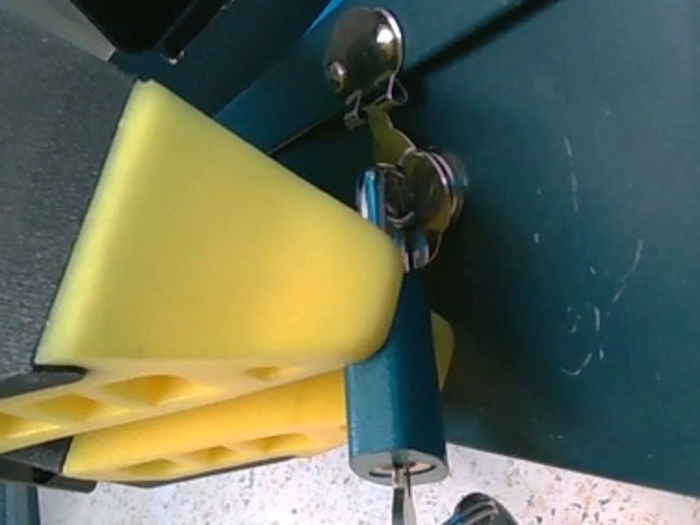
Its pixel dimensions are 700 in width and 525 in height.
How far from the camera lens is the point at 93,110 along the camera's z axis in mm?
89

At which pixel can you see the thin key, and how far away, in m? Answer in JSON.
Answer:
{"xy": [403, 512], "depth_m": 0.086}

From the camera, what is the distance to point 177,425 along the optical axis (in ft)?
0.353

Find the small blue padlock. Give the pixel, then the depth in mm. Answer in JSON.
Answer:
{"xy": [396, 388], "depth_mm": 89}

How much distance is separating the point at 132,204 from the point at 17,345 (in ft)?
0.063

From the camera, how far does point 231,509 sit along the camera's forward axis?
1.068ft

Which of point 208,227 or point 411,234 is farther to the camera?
point 411,234

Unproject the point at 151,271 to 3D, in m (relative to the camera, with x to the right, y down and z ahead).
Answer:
(-0.021, 0.001, 0.081)

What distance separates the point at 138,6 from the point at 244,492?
231 mm

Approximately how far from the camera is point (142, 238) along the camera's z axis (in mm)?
82

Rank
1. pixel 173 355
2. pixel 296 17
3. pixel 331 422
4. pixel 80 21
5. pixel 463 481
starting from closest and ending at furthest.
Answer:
pixel 173 355
pixel 331 422
pixel 80 21
pixel 463 481
pixel 296 17

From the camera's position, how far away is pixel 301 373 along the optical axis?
0.090 metres

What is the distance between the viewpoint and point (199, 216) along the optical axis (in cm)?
8.4

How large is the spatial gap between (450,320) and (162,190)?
0.055 m

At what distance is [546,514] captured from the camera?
20.9 centimetres

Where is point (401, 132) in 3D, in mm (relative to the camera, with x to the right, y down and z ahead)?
(9, -22, 123)

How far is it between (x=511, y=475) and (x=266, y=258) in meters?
0.168

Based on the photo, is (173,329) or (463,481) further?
(463,481)

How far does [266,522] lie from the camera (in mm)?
301
